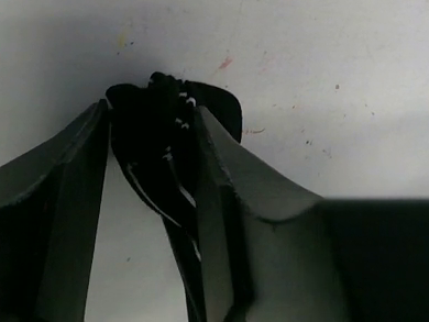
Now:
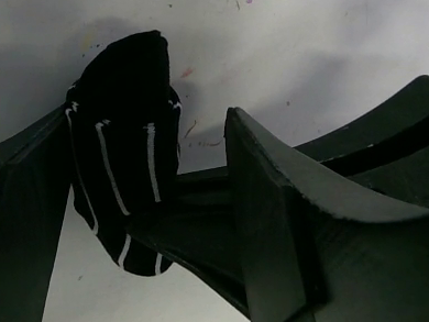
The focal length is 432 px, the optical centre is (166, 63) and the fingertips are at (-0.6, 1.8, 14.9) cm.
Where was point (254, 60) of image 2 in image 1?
[297, 46]
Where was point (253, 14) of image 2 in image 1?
out of view
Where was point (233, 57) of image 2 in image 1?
[274, 44]
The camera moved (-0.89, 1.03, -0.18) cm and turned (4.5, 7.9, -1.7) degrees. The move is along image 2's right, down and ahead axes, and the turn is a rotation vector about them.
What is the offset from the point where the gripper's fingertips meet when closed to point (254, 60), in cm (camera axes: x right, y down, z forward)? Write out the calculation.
Match in image 1: (297, 46)
Lens distortion: small
With the camera's turn undone = (297, 46) rotated by (-4.5, -7.9, 1.7) degrees = (234, 83)
Shift in y = 83 - 60 = 23 px
Pixels from centre = 83 - 63 = 20 px
Depth = (focal length * move down - pixels from centre * move ahead) / shift = (432 * 1.03 - 20 * (-0.18)) / 23 = (444.96 - (-3.6)) / 23 = 448.56 / 23 = 19.5 cm
Right of the camera = (x - centre x) * depth / focal length = (254 - 166) * 19.5 / 432 = 4.0 cm
Down from the camera = (y - centre y) * depth / focal length = (60 - 63) * 19.5 / 432 = -0.1 cm
From the fingertips = (right, down, depth) - fingertips = (4.0, -0.1, 19.5) - (-0.6, 1.8, 14.9) = (4.6, -1.9, 4.6) cm
Between the fingers? no
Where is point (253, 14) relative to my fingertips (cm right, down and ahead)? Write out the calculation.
Match in image 1: out of view, so can't triangulate
Depth: about 18.9 cm
Right of the camera = (x - centre x) * depth / focal length = (253 - 166) * 18.9 / 432 = 3.8 cm
Down from the camera = (y - centre y) * depth / focal length = (14 - 63) * 18.9 / 432 = -2.1 cm
From the fingertips = (right, down, depth) - fingertips = (3.8, -2.1, 18.9) - (-0.6, 1.8, 14.9) = (4.4, -3.9, 4.0) cm
Between the fingers? no
